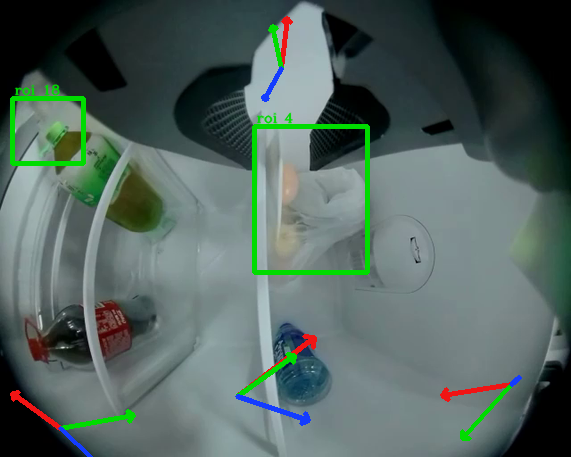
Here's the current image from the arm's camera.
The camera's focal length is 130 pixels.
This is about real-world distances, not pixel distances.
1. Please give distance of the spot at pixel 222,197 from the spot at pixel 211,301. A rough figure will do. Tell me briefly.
~29 cm
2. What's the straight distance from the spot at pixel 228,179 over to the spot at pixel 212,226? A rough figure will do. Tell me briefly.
About 16 cm, straight-line.
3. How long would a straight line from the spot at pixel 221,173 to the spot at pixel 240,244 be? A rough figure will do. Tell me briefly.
Somewhere around 19 cm.
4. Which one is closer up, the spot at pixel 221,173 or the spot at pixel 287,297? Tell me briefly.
That would be the spot at pixel 221,173.
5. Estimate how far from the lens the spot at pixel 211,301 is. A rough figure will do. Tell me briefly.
I'd estimate 31 cm.
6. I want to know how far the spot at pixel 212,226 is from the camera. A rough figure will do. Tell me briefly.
37 cm from the camera.
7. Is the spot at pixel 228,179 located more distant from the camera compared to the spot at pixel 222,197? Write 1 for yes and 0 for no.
0
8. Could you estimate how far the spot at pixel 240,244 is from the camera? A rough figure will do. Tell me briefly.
Roughly 37 cm from the viewpoint.
